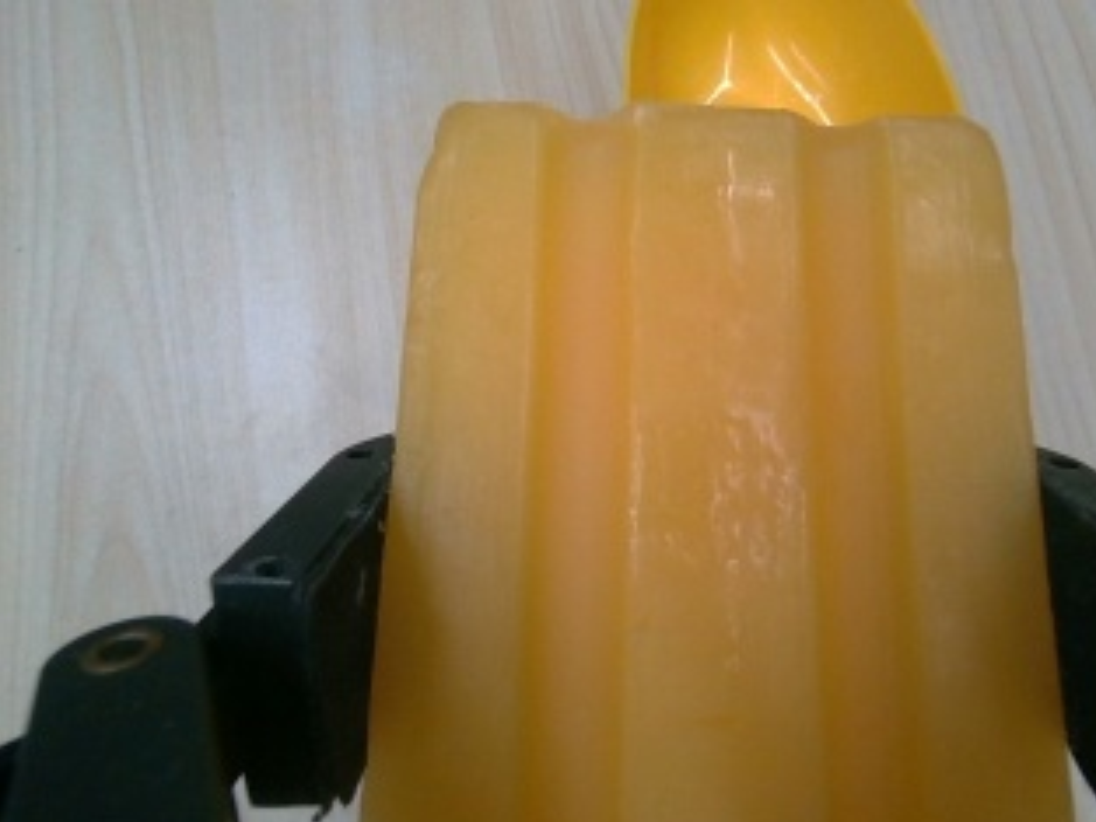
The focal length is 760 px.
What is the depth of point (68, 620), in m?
0.192
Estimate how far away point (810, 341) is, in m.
0.079
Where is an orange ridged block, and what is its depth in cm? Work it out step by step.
Pixel: (712, 645)
Edge pixels: (397, 472), (1034, 472)
Size in pixels = 1034 - 397 = 637 px
Actual size: about 6.5 cm
Depth = focal length * actual size / size in pixels = 760 * 6.5 / 637 = 7.8 cm
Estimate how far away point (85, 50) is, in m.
0.227
